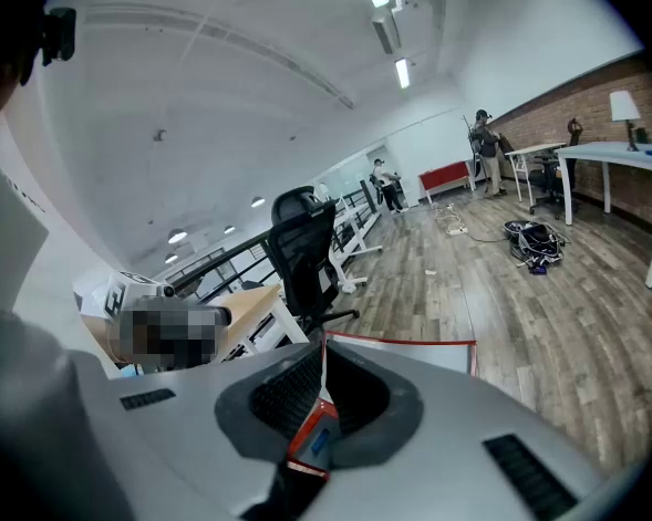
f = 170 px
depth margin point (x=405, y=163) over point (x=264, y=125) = 1.04 m
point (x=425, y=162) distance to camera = 3.83 m
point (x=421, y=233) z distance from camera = 2.38 m
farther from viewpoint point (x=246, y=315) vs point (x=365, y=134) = point (x=365, y=134)
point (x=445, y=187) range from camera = 3.93 m
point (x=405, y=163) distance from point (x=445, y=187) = 1.34 m
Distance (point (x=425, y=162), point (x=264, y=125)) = 4.27 m
